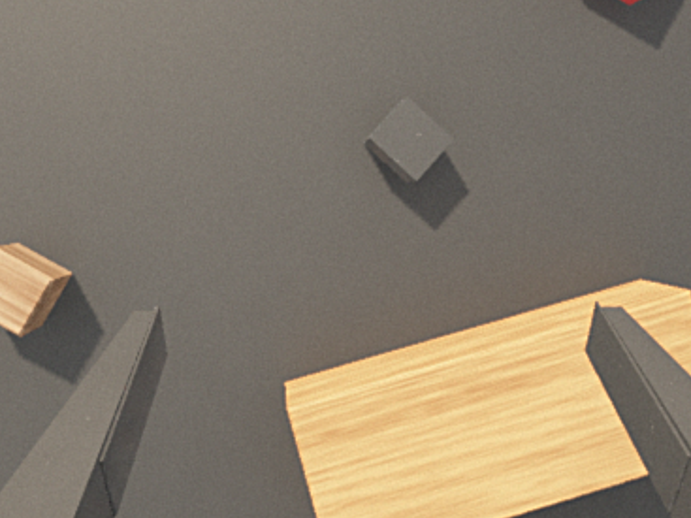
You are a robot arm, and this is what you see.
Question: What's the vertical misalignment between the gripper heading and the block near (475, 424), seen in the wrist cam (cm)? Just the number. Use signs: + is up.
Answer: -8.5

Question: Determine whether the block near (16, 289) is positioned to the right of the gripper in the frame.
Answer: No.

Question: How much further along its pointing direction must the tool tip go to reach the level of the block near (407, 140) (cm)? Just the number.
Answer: 11.4

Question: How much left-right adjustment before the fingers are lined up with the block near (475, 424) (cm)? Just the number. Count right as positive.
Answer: 4.2

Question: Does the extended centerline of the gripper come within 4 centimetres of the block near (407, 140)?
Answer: Yes.

